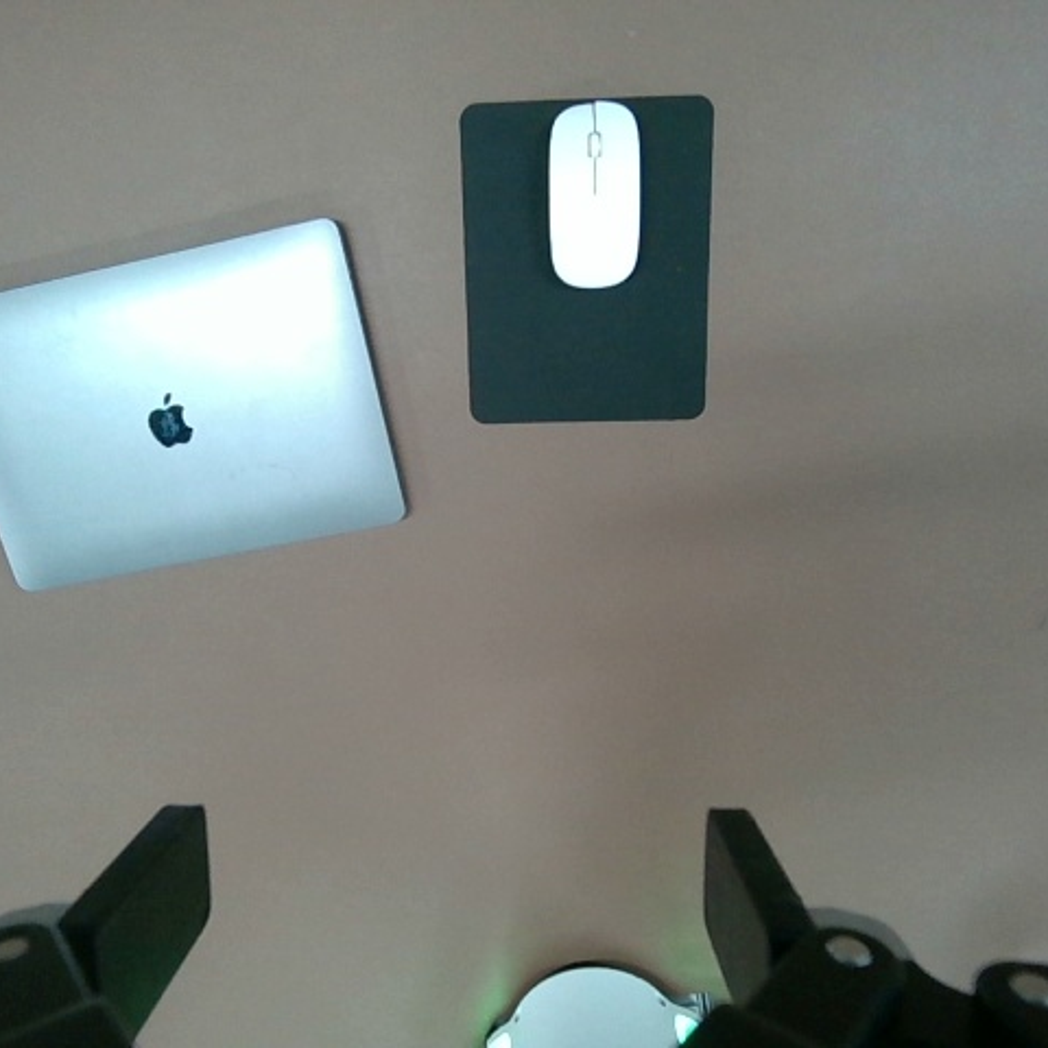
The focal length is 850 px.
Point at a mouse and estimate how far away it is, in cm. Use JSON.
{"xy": [597, 164], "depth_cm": 53.7}
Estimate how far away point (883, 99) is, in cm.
54.0
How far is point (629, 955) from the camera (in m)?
0.717
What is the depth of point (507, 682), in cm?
65.5
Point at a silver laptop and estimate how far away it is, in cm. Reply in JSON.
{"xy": [169, 409], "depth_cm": 60.0}
